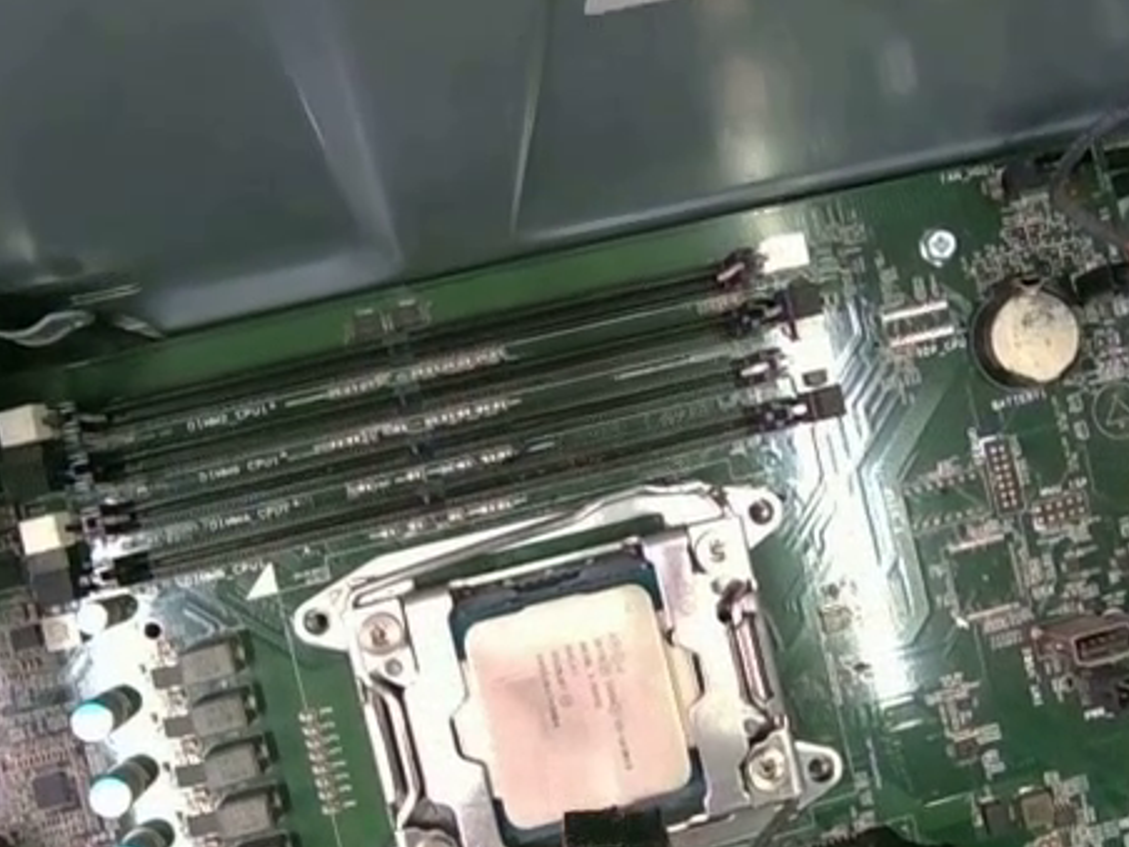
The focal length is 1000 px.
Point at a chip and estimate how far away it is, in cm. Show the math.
Pixel: (573, 685)
Opposite edges: (462, 734), (672, 680)
Size in pixels = sqrt((672 - 462)^2 + (734 - 680)^2) = 217 px
True size: about 4.3 cm
Distance from the camera = focal length * true size / size in pixels = 1000 * 4.3 / 217 = 19.8 cm
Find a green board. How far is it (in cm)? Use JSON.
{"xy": [972, 510], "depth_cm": 21.4}
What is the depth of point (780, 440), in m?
0.210
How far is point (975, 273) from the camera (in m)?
0.215
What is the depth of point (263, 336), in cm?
20.0
